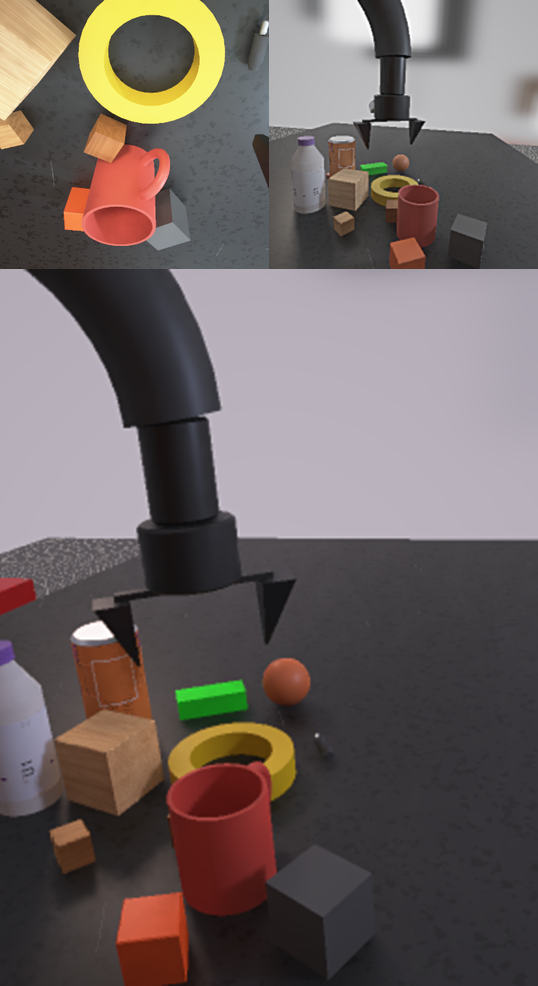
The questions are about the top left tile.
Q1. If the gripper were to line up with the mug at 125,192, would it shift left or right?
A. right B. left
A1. B

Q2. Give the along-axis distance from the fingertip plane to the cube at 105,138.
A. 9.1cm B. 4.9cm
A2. A

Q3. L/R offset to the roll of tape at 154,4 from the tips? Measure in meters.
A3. right: 0.014m

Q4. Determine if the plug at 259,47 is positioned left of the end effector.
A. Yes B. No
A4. B

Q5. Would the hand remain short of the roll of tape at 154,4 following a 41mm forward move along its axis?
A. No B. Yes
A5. B

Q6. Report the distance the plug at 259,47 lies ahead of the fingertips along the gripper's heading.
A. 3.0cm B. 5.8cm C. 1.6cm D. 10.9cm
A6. D

